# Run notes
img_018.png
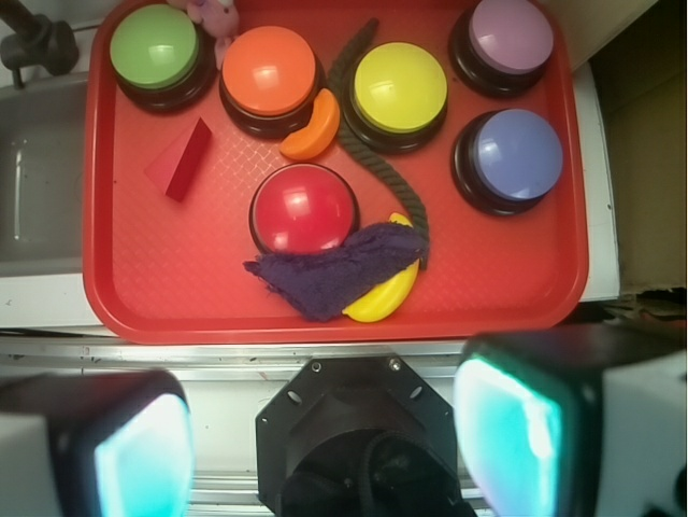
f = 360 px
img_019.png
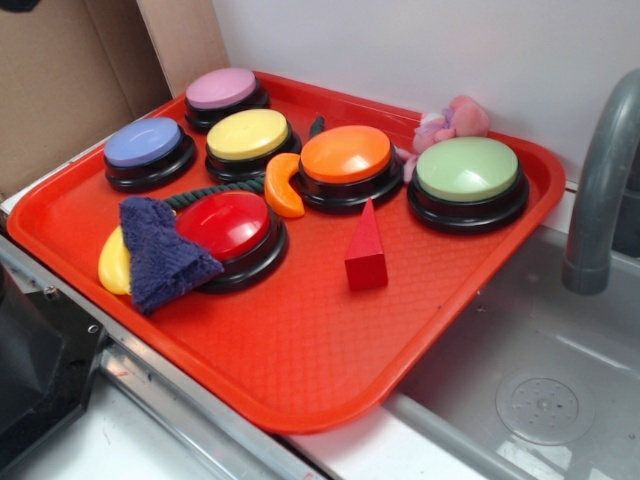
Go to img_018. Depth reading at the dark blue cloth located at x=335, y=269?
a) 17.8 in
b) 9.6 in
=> b
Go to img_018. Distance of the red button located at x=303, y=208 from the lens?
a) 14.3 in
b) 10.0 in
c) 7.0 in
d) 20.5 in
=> b
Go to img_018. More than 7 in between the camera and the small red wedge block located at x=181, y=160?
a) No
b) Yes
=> b
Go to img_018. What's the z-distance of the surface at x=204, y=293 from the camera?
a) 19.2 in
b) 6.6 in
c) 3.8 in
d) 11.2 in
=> d
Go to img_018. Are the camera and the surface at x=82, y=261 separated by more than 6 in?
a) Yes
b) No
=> a
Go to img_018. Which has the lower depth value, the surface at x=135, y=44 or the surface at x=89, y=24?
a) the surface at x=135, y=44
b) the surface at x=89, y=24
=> a
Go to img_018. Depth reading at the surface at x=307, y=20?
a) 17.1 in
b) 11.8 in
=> b
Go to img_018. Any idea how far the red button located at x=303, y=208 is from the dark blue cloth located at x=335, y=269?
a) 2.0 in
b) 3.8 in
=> a
